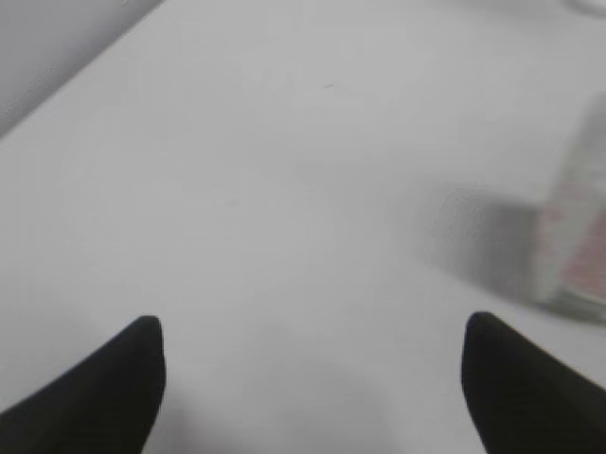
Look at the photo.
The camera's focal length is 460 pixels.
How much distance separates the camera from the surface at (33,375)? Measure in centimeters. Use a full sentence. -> The distance between the lens and the surface at (33,375) is 23.6 cm.
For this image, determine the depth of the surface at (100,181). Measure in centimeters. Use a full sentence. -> From where the picture was taken, the surface at (100,181) is about 28.8 cm away.
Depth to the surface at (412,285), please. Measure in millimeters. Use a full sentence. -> In camera coordinates, the surface at (412,285) has a depth of 239 mm.
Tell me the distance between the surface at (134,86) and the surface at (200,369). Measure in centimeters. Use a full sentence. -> A straight line from the surface at (134,86) to the surface at (200,369) would be 20.1 cm long.
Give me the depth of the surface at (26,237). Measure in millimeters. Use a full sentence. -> Along the camera's viewing axis, the surface at (26,237) is 273 mm out.
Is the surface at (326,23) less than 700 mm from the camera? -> yes
